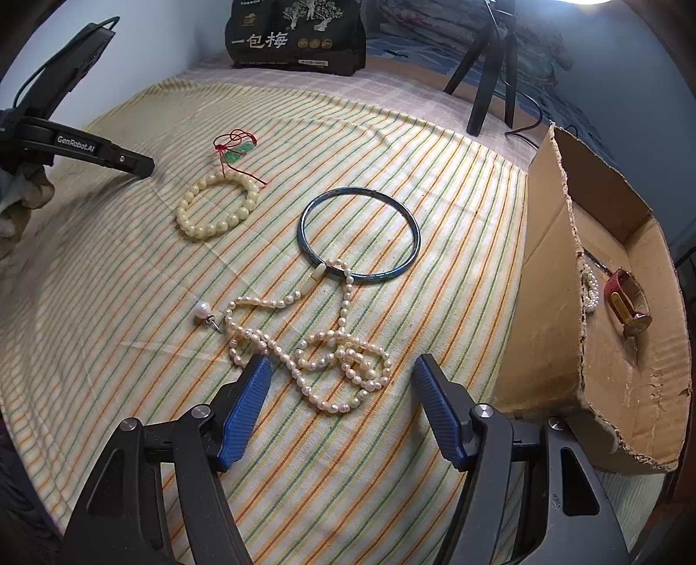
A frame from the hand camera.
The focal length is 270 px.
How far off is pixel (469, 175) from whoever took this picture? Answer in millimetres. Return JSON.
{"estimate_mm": 185}
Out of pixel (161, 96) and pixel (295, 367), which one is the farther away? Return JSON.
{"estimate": "pixel (161, 96)"}
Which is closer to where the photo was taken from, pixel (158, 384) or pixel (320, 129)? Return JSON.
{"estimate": "pixel (158, 384)"}
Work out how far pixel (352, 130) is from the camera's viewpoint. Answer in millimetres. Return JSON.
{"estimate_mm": 205}
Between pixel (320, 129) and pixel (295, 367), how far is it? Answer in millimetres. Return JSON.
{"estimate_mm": 196}
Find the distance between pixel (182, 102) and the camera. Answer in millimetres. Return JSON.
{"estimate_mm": 242}
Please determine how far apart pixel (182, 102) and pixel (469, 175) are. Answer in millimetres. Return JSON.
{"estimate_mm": 355}
